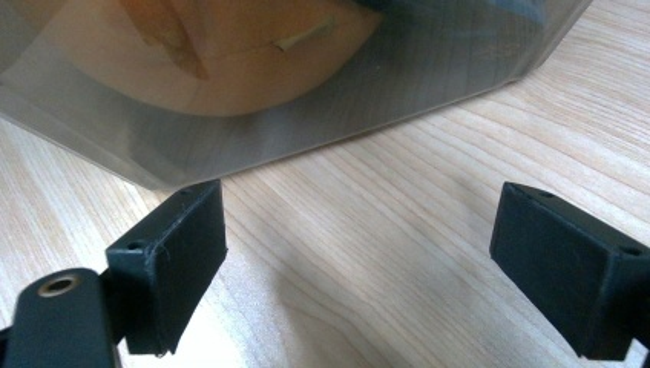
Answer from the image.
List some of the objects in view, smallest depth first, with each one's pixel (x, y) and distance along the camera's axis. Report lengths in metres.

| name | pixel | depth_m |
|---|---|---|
| orange round object | [204, 57] | 0.084 |
| transparent plastic container | [158, 94] | 0.090 |

